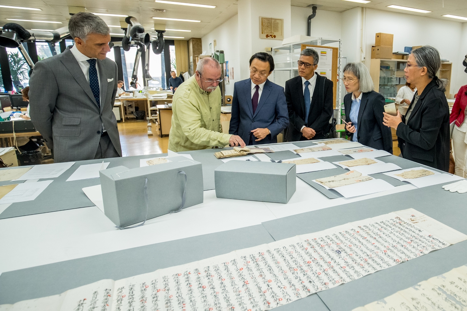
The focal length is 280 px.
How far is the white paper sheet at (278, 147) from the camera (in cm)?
209.2
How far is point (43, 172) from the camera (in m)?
1.62
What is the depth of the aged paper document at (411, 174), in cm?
144.0
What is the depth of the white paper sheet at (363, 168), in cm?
155.7
